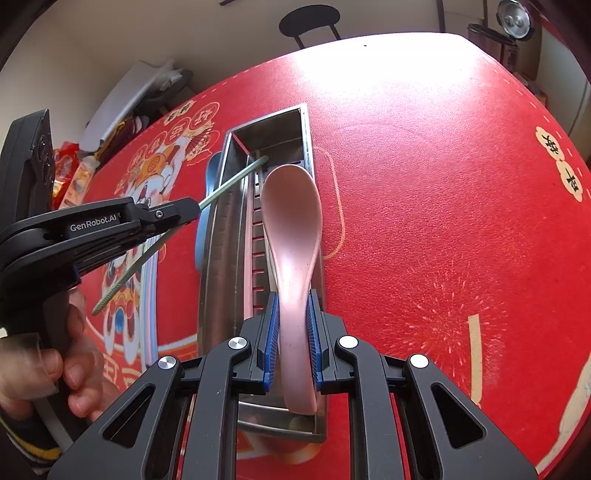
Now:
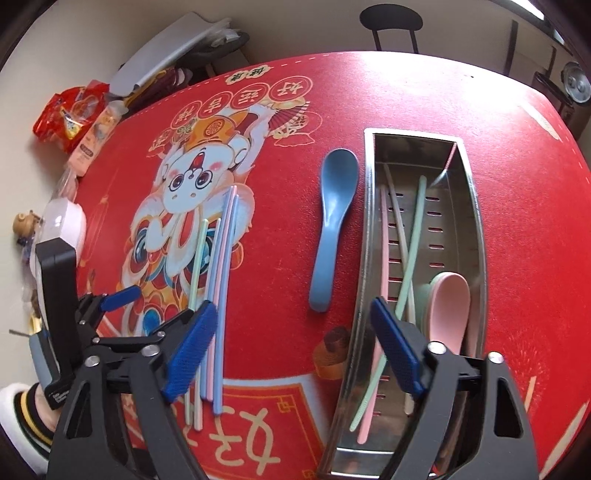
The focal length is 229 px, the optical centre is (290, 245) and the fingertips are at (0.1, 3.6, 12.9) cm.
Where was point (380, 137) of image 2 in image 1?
[239, 132]
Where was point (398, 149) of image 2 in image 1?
[268, 134]
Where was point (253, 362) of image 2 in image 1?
[173, 328]
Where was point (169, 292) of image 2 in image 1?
[128, 292]
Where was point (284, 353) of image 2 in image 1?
[190, 315]
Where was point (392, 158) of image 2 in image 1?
[265, 143]
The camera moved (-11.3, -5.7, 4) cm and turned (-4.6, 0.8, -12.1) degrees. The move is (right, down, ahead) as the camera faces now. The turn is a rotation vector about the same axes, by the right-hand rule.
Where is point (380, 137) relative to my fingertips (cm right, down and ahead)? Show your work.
Same point in image 1: (239, 132)
Lens distortion: too large to triangulate
Estimated depth ≈ 17.8 cm
Right of the camera ≈ 8.0 cm
Down from the camera ≈ -9.7 cm
From the fingertips = (right, down, depth) − fingertips = (8.0, -9.7, 17.8) − (0.1, 3.6, 12.9) = (7.9, -13.3, 4.9) cm
Would closing now pinch that exact spot? no
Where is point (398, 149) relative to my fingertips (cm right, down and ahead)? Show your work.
Same point in image 1: (268, 134)
Lens distortion: too large to triangulate
Estimated depth ≈ 18.5 cm
Right of the camera ≈ 10.2 cm
Down from the camera ≈ -9.1 cm
From the fingertips = (right, down, depth) − fingertips = (10.2, -9.1, 18.5) − (0.1, 3.6, 12.9) = (10.1, -12.7, 5.6) cm
Would closing now pinch that exact spot? no
